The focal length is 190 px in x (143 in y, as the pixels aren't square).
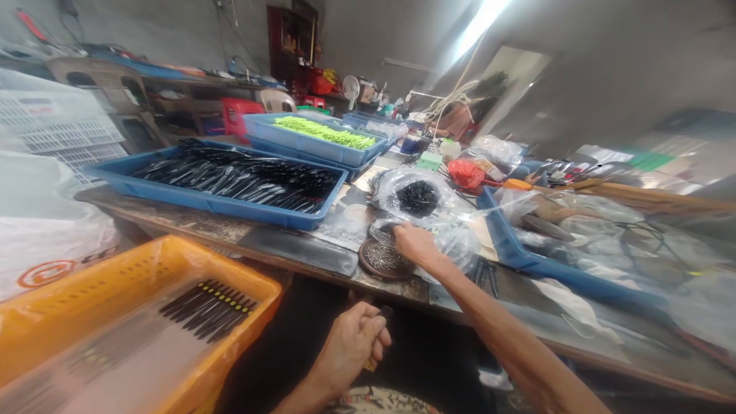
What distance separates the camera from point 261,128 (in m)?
0.565

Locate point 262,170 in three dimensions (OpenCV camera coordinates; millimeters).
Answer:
(-262, -120, 452)

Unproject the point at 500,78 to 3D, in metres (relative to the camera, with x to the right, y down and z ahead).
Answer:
(3.092, -4.031, 4.508)

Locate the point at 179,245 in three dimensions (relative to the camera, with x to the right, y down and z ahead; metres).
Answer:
(-0.476, 0.128, 0.450)

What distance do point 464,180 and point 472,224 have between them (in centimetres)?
52.3

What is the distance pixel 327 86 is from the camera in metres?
3.620

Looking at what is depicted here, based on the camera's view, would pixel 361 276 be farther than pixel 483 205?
No

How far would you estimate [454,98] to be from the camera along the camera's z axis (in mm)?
728

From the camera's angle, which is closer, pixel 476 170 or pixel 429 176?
pixel 429 176

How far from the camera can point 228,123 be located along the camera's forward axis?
2012mm

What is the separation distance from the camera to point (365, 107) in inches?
155.40

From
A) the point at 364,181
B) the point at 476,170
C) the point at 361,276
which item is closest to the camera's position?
the point at 361,276

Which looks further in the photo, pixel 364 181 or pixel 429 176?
pixel 364 181

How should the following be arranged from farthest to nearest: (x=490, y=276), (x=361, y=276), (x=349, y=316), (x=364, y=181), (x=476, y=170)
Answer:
(x=476, y=170), (x=364, y=181), (x=490, y=276), (x=361, y=276), (x=349, y=316)

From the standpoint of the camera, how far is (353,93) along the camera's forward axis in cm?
320.8

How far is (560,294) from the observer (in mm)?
399

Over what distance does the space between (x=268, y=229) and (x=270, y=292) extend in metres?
0.196

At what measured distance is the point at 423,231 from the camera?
1.159 ft

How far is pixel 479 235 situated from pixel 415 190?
0.774ft

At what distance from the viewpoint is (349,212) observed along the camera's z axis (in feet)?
1.631

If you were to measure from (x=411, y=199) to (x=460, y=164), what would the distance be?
61.1cm

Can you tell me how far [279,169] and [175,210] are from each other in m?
0.234

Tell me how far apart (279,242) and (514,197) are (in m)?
0.583
